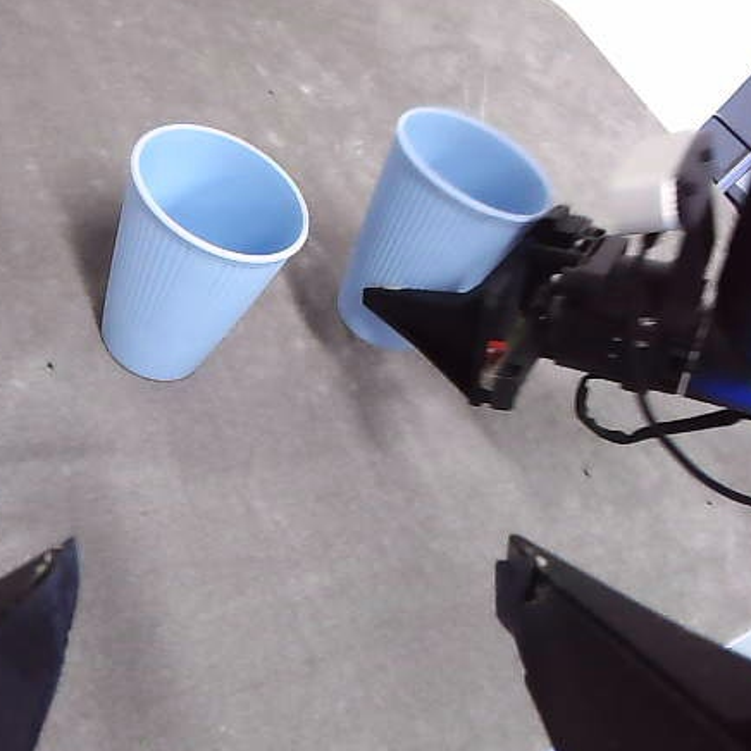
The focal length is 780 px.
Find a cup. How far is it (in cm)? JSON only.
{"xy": [214, 217], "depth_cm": 39.7}
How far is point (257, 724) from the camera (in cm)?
32.6
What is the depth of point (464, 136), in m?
0.427
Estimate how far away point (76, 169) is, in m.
0.470
